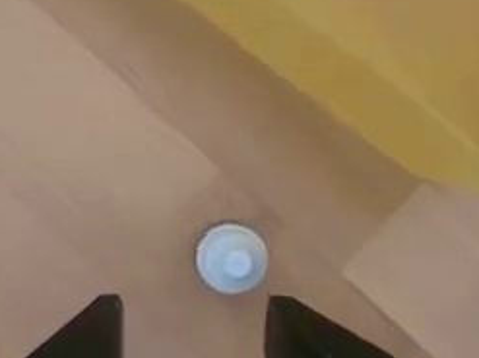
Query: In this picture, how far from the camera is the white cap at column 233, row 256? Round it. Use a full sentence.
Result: The white cap at column 233, row 256 sits 18 centimeters from the camera.
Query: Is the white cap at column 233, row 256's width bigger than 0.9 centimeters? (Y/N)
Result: Y
